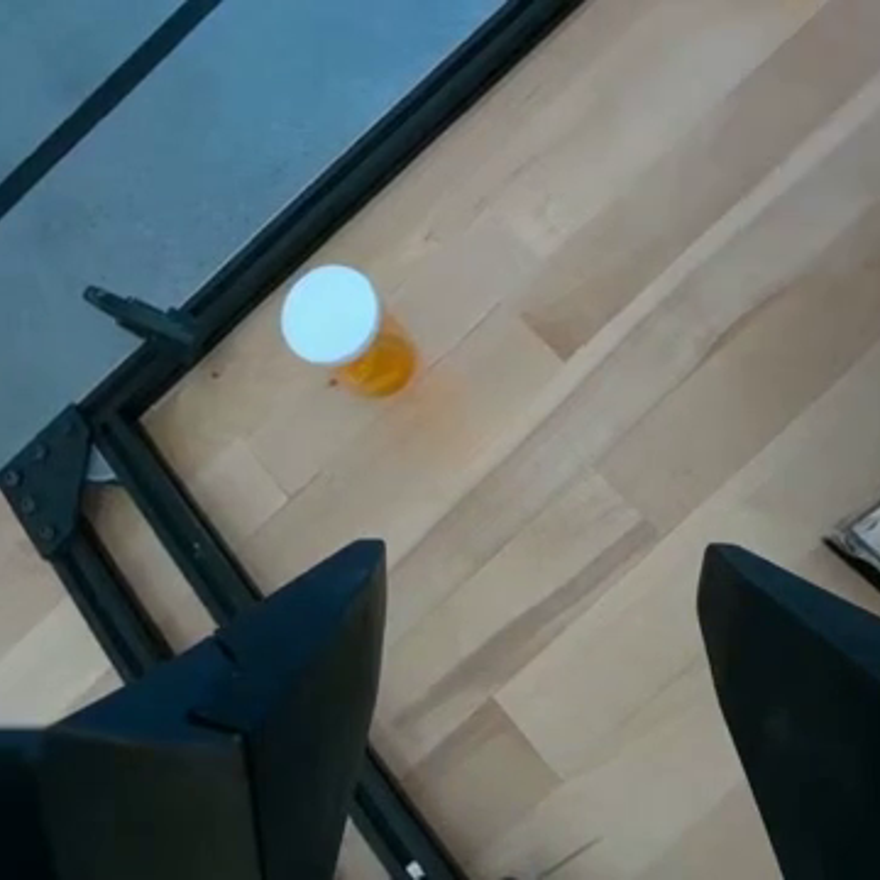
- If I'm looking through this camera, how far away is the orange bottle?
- 34.4cm.
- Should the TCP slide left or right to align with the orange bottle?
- Confirmed: left.
